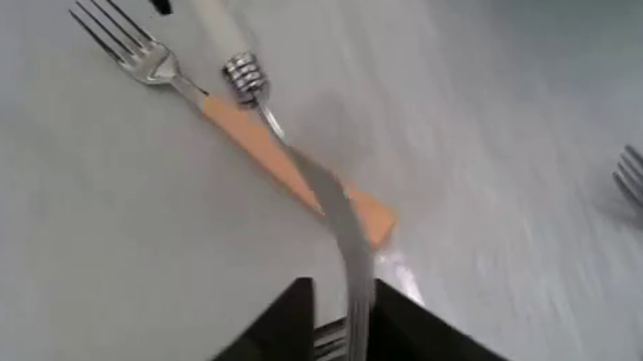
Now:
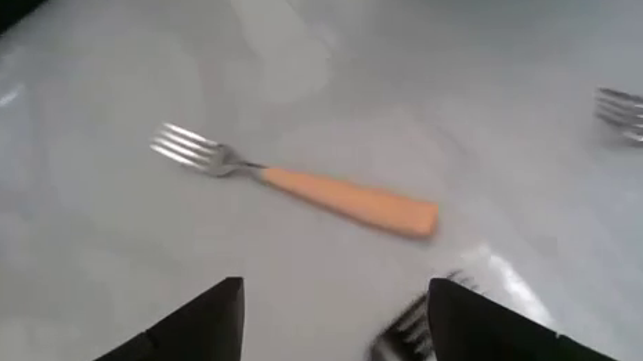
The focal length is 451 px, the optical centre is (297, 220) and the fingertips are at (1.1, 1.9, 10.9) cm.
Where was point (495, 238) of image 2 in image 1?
[447, 275]
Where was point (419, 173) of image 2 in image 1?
[389, 169]
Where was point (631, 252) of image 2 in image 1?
[590, 343]
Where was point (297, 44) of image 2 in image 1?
out of view
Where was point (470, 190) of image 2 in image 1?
[441, 209]
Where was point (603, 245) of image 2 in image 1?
[564, 325]
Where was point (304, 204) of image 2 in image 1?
[241, 154]
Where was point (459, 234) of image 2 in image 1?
[411, 256]
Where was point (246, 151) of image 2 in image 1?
[188, 64]
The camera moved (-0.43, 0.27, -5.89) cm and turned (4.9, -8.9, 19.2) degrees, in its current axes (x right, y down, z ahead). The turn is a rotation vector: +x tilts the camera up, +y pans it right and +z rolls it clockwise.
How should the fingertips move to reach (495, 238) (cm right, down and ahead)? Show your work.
Same point in image 1: (447, 275)
Lens distortion: small
Corrected for the turn = (447, 275) rotated by (-4.9, 8.9, -19.2) degrees = (548, 250)
Disparity in x = 548 - 495 = 53 px
Pixels from centre = 548 - 297 = 251 px
Depth = (focal length · move right - pixels from centre · move ahead) / disparity = (451 · (-0.43) - 251 · (-5.89)) / 53 = (-193.93 - (-1478.39)) / 53 = 1284.46 / 53 = 24.2 cm
Right of the camera = (x - centre x) · depth / focal length = (495 - 297) · 24.2 / 451 = 10.6 cm
Down from the camera = (y - centre y) · depth / focal length = (238 - 220) · 24.2 / 451 = 1.0 cm
From the fingertips = (right, down, depth) - fingertips = (10.6, 1.0, 24.2) - (1.1, 1.9, 10.9) = (9.5, -0.9, 13.3) cm
Would the fingertips close on that exact spot? no
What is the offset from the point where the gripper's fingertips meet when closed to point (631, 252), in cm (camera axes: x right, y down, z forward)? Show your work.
Same point in image 1: (590, 343)
Lens distortion: small
Corrected for the turn = (590, 343) rotated by (-4.9, 8.9, -19.2) degrees = (745, 271)
Disparity in x = 745 - 631 = 114 px
Pixels from centre = 745 - 297 = 448 px
Depth = (focal length · move right - pixels from centre · move ahead) / disparity = (451 · (-0.43) - 448 · (-5.89)) / 114 = (-193.93 - (-2638.72)) / 114 = 2444.79 / 114 = 21.4 cm
Right of the camera ≈ 16.0 cm
Down from the camera ≈ 1.5 cm
From the fingertips = (right, down, depth) - fingertips = (16.0, 1.5, 21.4) - (1.1, 1.9, 10.9) = (14.9, -0.4, 10.5) cm
Would the fingertips close on that exact spot? no
